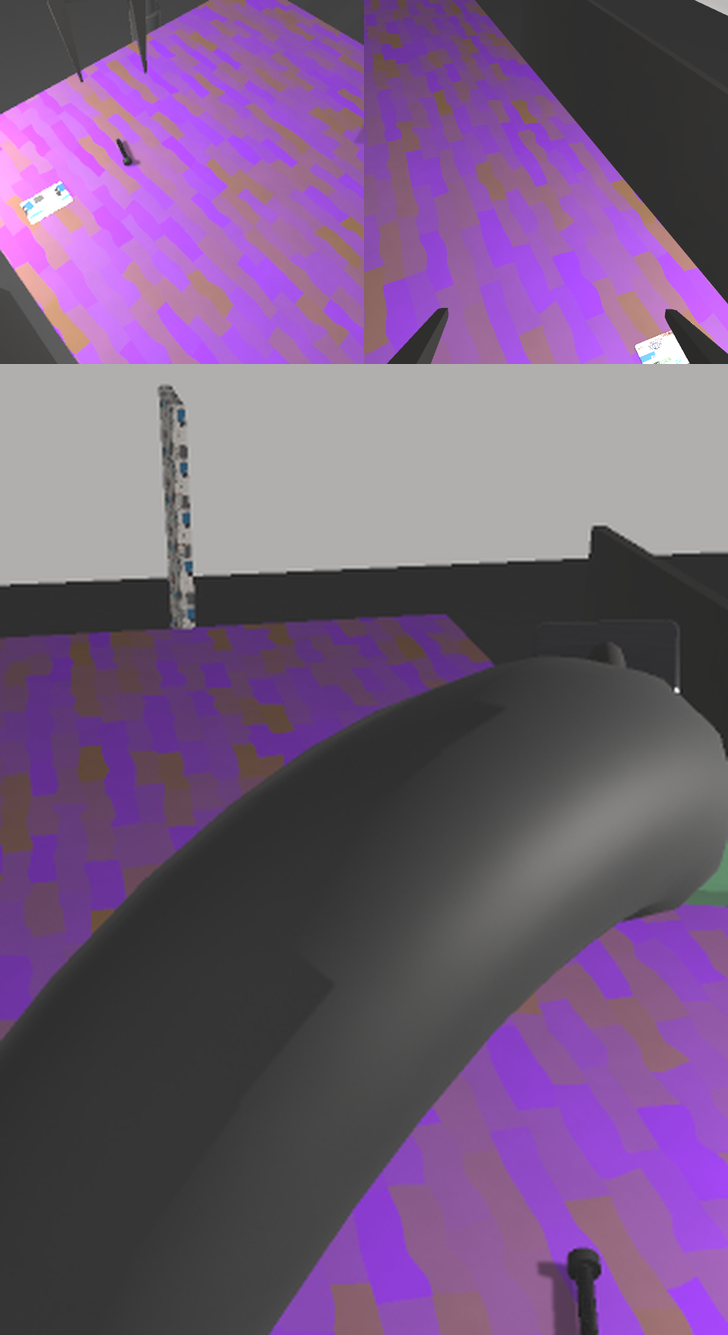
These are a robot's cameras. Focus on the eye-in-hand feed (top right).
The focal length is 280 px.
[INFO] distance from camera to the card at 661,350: 33.3 cm
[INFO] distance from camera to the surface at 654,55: 65.4 cm
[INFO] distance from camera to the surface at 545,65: 114.7 cm
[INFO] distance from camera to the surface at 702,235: 66.2 cm
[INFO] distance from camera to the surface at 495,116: 59.5 cm
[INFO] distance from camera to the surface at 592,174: 51.4 cm
